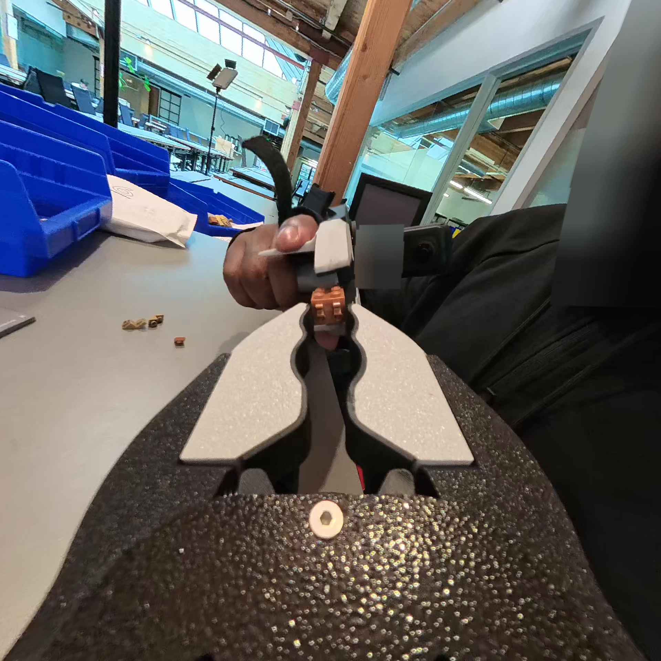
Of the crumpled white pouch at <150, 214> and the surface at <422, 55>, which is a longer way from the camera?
the surface at <422, 55>
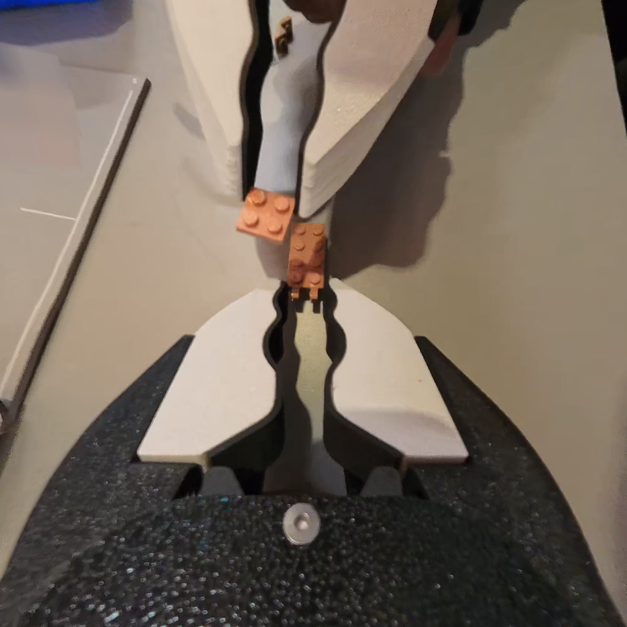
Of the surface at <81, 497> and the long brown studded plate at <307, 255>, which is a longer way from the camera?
the long brown studded plate at <307, 255>
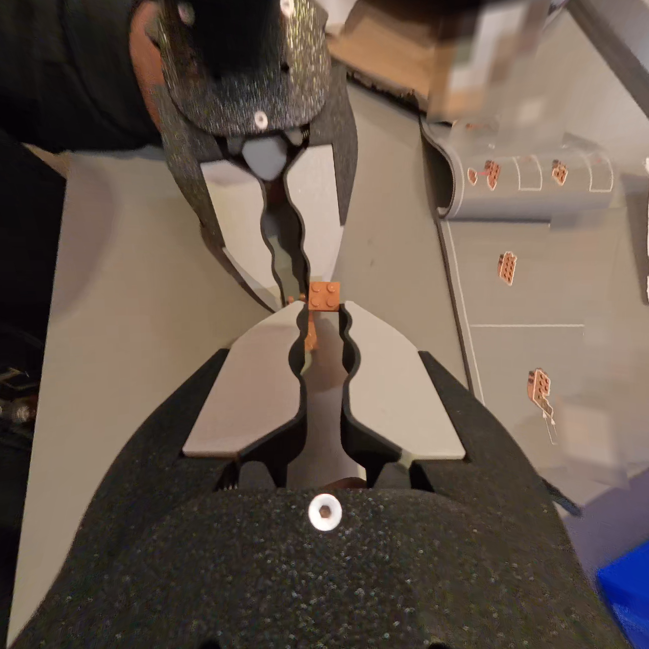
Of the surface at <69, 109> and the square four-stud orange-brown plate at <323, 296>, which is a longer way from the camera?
the surface at <69, 109>
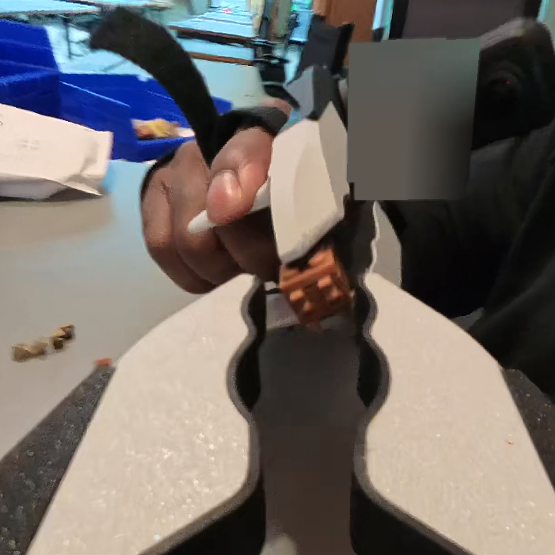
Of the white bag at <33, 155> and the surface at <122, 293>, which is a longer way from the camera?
the white bag at <33, 155>
